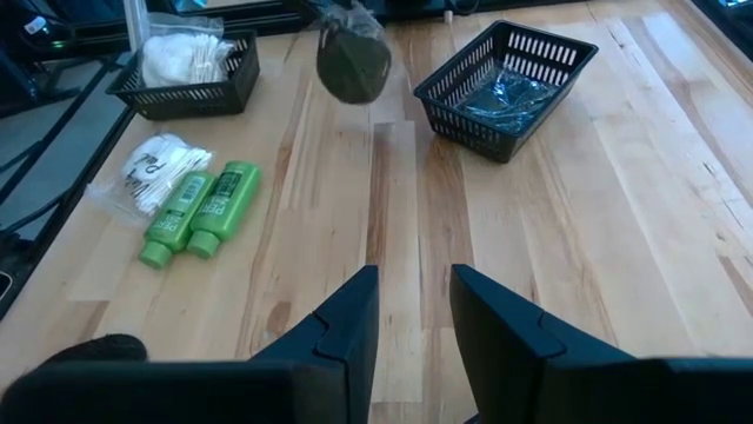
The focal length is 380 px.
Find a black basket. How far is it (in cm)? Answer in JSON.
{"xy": [547, 57], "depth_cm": 39.9}
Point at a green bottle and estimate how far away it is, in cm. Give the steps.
Position in the image: (226, 204)
Edge pixels: (197, 254), (250, 164)
Apparent span = √((250 - 197)² + (254 - 164)²) = 104 px
True span ≈ 9.7 cm
Distance = focal length × true span / apparent span = 380 × 9.7 / 104 = 35.4 cm
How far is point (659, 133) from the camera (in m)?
0.359
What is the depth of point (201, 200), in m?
0.349
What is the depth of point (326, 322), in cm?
7.0
